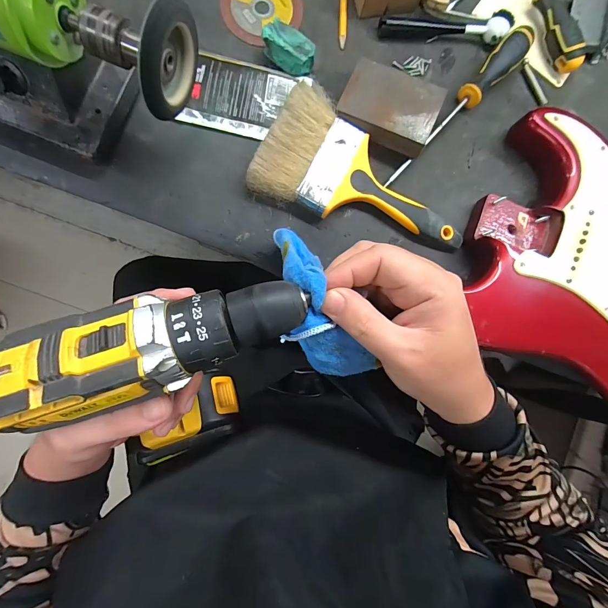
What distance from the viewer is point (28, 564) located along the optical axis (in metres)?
0.26

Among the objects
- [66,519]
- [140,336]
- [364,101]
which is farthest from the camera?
[364,101]

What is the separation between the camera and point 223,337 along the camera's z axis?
187mm

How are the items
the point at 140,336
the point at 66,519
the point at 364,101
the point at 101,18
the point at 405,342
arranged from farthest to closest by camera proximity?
the point at 364,101
the point at 66,519
the point at 101,18
the point at 405,342
the point at 140,336

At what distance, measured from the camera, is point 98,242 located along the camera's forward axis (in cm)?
101.3

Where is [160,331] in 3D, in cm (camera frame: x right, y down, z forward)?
(-8.0, 1.5, 17.8)

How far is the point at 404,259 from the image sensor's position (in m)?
0.20

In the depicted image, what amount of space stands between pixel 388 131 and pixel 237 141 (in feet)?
0.53

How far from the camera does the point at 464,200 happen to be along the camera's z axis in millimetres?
368

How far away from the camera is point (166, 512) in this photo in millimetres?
253

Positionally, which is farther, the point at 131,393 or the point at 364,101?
the point at 364,101

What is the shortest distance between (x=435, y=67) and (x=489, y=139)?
106mm

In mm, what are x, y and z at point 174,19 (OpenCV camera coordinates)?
(-91, -199, 220)

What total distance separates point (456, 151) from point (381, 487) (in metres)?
0.37

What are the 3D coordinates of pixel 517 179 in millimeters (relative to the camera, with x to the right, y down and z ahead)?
(250, -147, 376)

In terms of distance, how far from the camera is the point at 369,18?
0.37m

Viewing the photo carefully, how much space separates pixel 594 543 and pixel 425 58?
0.51 meters

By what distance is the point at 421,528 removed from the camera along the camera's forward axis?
0.25 meters

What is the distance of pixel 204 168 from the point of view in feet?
1.11

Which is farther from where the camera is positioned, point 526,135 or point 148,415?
point 526,135

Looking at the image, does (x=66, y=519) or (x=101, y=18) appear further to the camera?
(x=66, y=519)

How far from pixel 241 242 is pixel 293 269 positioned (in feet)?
0.43

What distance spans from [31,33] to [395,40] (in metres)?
0.35
